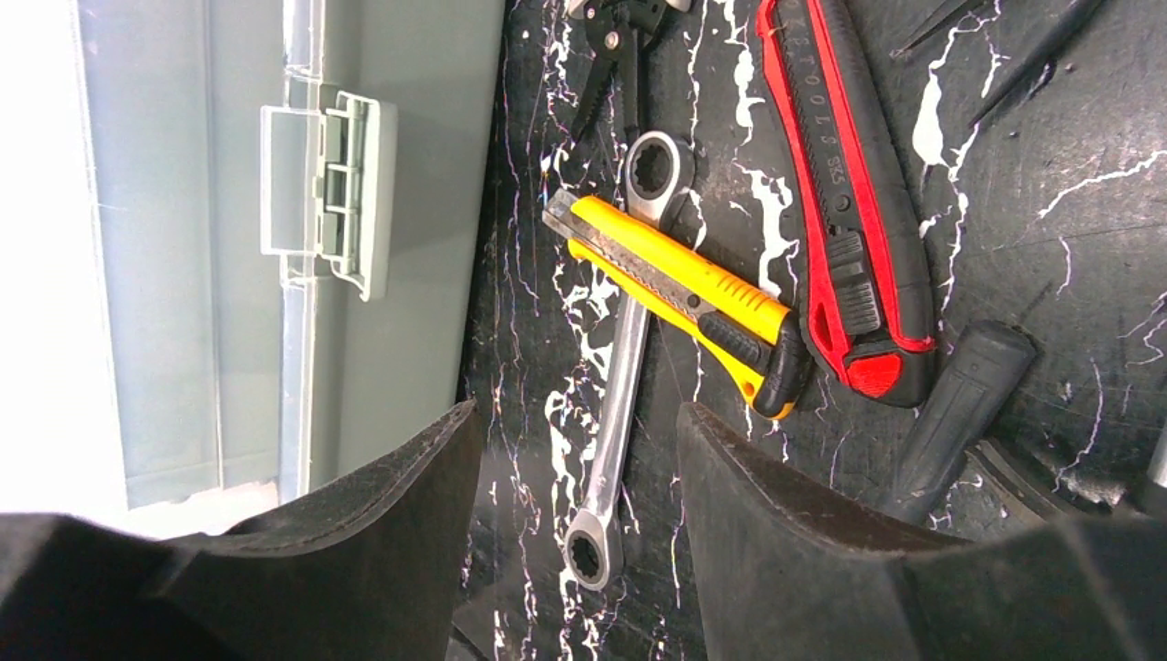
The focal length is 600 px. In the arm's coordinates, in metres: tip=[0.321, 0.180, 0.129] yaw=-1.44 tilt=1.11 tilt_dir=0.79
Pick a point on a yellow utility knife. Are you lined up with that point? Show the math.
Yellow utility knife: at (694, 295)
Going straight down, the gripper lands at: (774, 369)
Offset right in the picture ≈ -0.035 m
Offset up in the picture ≈ 0.026 m
Picture right, in the arm's axes = (cos(yaw), sin(yaw)) = (cos(-1.44), sin(-1.44)) = (0.130, -0.991)
Picture up, in the arm's axes = (-sin(yaw), cos(yaw)) = (0.991, 0.130)
Move = offset right * picture right + offset up * picture up = -0.035 * (0.130, -0.991) + 0.026 * (0.991, 0.130) = (0.021, 0.038) m
Goal = tip + move = (0.321, 0.180) + (0.021, 0.038) = (0.342, 0.218) m
Length of the move = sqrt(0.021^2 + 0.038^2) = 0.043 m
Lined up (within 0.02 m)? 0.043 >= 0.02, so no
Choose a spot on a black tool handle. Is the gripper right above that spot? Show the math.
Black tool handle: at (994, 354)
Going straight down, the gripper lands at: (774, 369)
Offset right in the picture ≈ 0.066 m
Offset up in the picture ≈ 0.010 m
Picture right, in the arm's axes = (cos(yaw), sin(yaw)) = (cos(-1.44), sin(-1.44)) = (0.130, -0.991)
Picture up, in the arm's axes = (-sin(yaw), cos(yaw)) = (0.991, 0.130)
Move = offset right * picture right + offset up * picture up = 0.066 * (0.130, -0.991) + 0.010 * (0.991, 0.130) = (0.018, -0.064) m
Goal = tip + move = (0.321, 0.180) + (0.018, -0.064) = (0.339, 0.116) m
Length of the move = sqrt(0.018^2 + (-0.064)^2) = 0.066 m
Lined up (within 0.02 m)? 0.066 >= 0.02, so no
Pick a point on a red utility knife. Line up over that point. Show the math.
Red utility knife: at (869, 322)
Going straight down, the gripper lands at: (774, 369)
Offset right in the picture ≈ 0.034 m
Offset up in the picture ≈ 0.019 m
Picture right, in the arm's axes = (cos(yaw), sin(yaw)) = (cos(-1.44), sin(-1.44)) = (0.130, -0.991)
Picture up, in the arm's axes = (-sin(yaw), cos(yaw)) = (0.991, 0.130)
Move = offset right * picture right + offset up * picture up = 0.034 * (0.130, -0.991) + 0.019 * (0.991, 0.130) = (0.023, -0.031) m
Goal = tip + move = (0.321, 0.180) + (0.023, -0.031) = (0.344, 0.149) m
Length of the move = sqrt(0.023^2 + (-0.031)^2) = 0.039 m
Lined up to begin with (within 0.02 m)? 0.039 >= 0.02, so no
